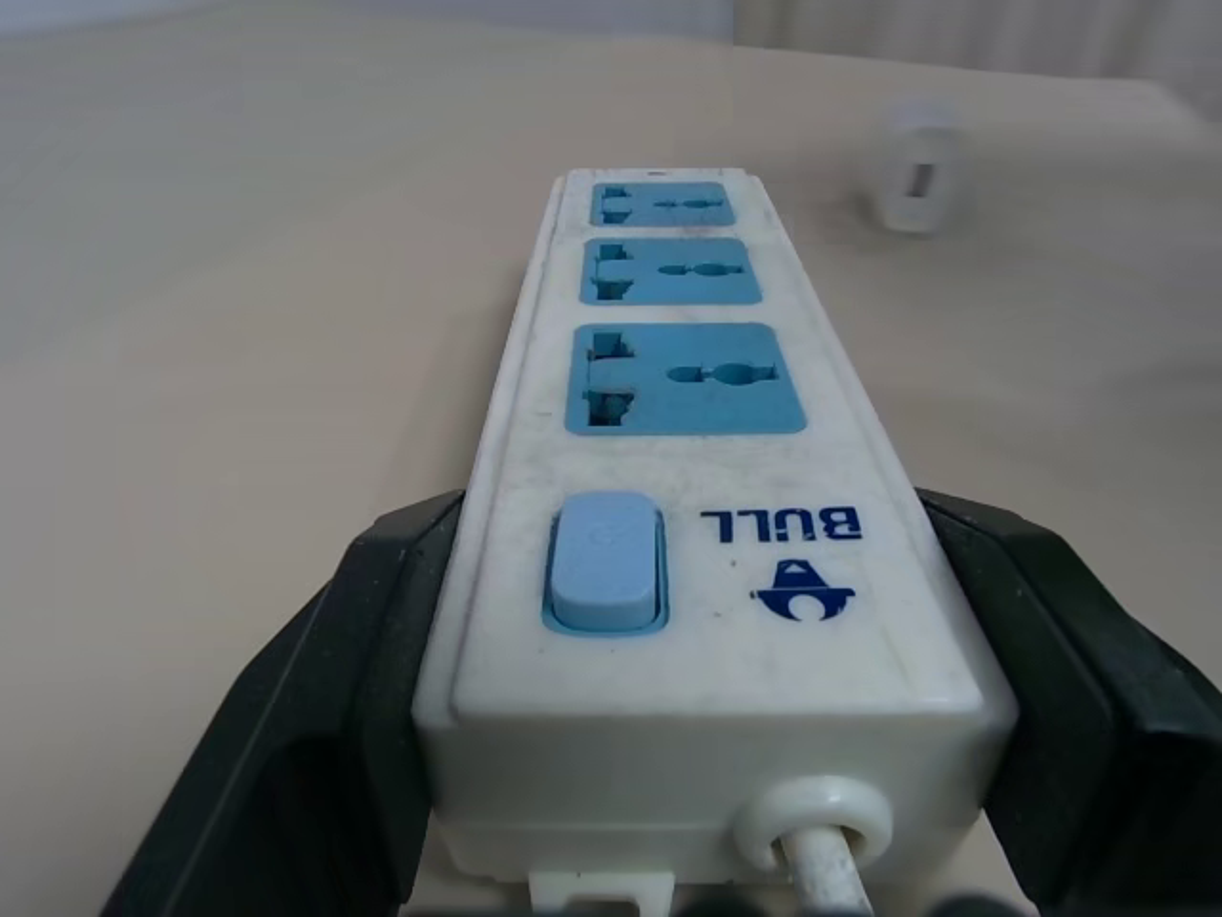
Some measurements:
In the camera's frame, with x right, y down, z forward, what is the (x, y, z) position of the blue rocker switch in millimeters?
[0, 10, 77]
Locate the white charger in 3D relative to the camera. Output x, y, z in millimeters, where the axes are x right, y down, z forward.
[105, -100, 257]
